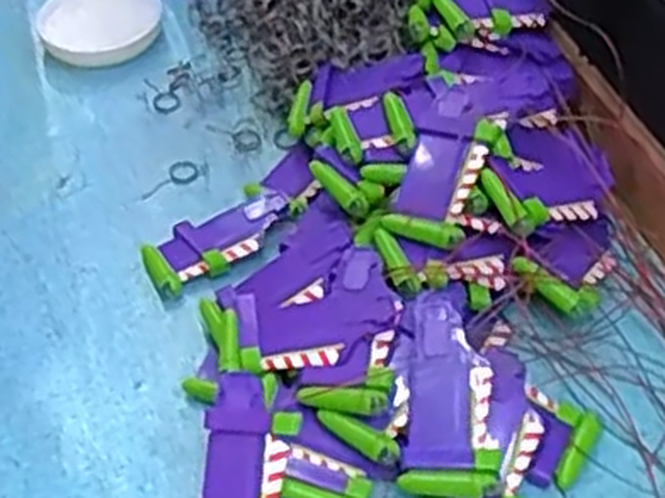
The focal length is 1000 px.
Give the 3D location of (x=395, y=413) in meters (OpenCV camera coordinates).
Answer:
(0.029, 0.078, 0.476)

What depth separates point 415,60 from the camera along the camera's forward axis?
58.5cm

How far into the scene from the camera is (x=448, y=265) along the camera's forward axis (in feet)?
1.718

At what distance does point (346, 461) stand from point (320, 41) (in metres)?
0.285

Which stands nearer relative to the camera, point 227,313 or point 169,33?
point 227,313

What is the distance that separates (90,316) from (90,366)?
1.45 inches

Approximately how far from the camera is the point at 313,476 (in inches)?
18.39

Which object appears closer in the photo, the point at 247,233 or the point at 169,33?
the point at 247,233

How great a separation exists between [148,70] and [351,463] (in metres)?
0.361

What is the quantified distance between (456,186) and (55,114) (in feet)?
1.009

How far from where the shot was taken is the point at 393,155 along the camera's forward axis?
0.554 m

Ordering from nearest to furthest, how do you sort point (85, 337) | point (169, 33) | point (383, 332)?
1. point (383, 332)
2. point (85, 337)
3. point (169, 33)

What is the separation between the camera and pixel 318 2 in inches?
25.78

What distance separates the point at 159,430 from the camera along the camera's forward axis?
0.502 meters

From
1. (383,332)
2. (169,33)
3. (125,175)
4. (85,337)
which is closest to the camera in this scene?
(383,332)

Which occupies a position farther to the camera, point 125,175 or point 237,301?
point 125,175

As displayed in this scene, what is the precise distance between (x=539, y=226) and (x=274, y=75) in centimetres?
21.8

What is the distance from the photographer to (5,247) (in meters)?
0.590

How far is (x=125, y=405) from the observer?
512 millimetres

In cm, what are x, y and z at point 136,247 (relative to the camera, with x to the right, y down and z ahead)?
(-11.7, -0.1, 58.9)

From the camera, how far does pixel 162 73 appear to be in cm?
70.6

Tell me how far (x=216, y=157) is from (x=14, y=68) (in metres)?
0.196

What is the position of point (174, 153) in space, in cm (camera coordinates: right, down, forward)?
(-10.5, -6.3, 65.3)
